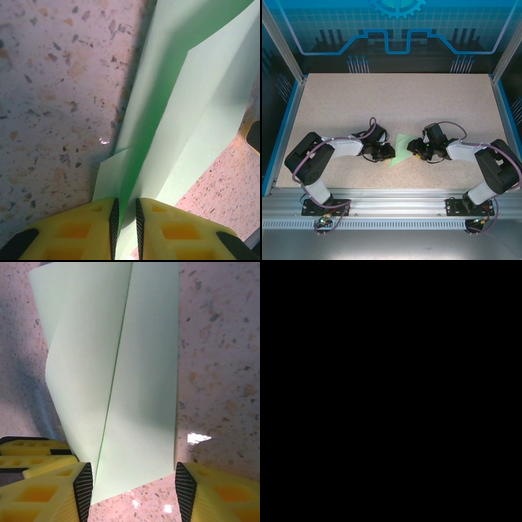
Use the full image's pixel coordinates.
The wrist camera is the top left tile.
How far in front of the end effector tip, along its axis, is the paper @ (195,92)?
0.029 m
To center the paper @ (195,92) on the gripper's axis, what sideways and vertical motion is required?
right: 0.031 m, up: 0.044 m
